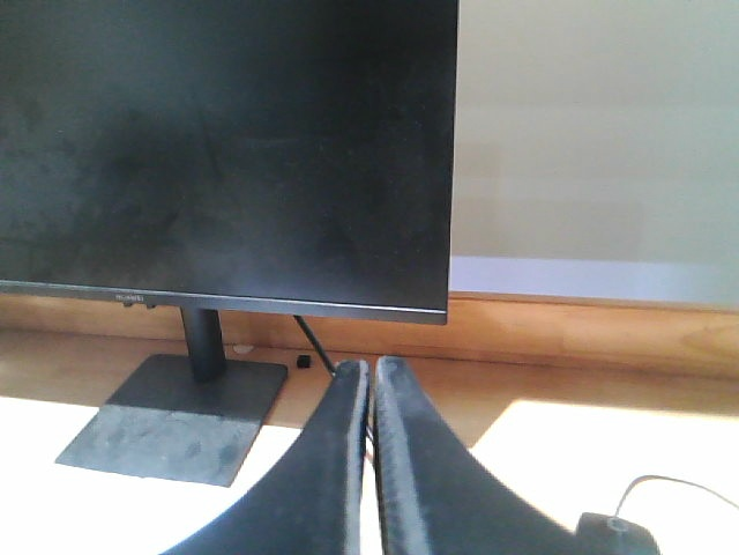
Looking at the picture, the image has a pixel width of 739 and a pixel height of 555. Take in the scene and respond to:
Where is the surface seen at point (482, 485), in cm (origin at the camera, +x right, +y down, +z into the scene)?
(1.5, 2.9, 7.4)

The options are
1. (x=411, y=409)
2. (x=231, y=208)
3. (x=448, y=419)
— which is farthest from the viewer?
(x=448, y=419)

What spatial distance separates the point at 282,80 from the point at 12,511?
42.9cm

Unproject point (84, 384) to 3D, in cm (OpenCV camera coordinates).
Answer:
(-32.5, 14.3, 65.7)

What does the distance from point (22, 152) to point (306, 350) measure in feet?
1.204

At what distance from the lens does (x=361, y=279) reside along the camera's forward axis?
1.469ft

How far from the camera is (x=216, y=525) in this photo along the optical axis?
63 mm

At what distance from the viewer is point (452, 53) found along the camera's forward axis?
1.228ft

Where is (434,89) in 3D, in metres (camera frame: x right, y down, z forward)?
(0.044, -0.114, 0.383)

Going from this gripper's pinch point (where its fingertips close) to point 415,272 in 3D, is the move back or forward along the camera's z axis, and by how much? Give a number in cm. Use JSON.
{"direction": "forward", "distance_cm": 31.6}

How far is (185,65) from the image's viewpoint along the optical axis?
0.410 meters

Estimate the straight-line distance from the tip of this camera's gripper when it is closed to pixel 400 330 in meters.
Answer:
0.550

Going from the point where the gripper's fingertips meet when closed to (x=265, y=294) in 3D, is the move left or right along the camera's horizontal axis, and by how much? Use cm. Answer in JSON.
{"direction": "left", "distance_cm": 8.6}

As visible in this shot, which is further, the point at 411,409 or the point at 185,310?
the point at 185,310

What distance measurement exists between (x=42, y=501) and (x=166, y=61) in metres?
0.389

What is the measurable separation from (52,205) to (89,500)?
255mm

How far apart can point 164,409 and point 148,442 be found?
4.6cm

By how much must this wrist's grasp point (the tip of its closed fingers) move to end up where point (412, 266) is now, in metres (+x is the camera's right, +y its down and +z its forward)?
(0.033, -0.025, 0.315)

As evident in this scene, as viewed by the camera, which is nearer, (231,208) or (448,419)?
(231,208)

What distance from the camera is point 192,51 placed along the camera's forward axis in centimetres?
40.5

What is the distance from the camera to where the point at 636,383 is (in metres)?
0.615

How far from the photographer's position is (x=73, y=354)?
71.1 cm

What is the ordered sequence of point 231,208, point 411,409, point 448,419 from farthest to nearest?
point 448,419, point 231,208, point 411,409

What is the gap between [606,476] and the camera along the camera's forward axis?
19.78 inches

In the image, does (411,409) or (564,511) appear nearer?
(411,409)

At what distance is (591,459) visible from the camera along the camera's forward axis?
1.712ft

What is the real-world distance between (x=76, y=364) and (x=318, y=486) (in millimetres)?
718
